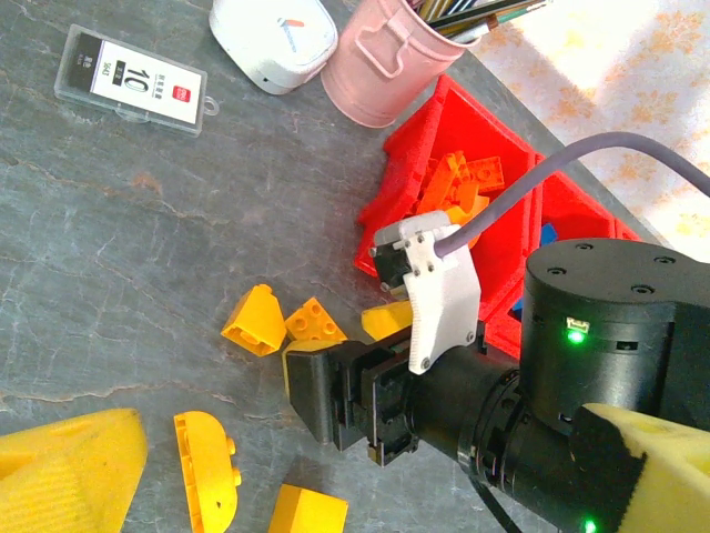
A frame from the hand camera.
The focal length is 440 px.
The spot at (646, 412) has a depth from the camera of 145 millimeters.
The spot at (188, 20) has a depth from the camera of 348 millimeters.
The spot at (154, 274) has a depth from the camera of 272 millimeters.
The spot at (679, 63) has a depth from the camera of 519 millimeters.
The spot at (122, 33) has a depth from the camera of 315 millimeters.
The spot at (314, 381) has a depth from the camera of 236 millimeters.
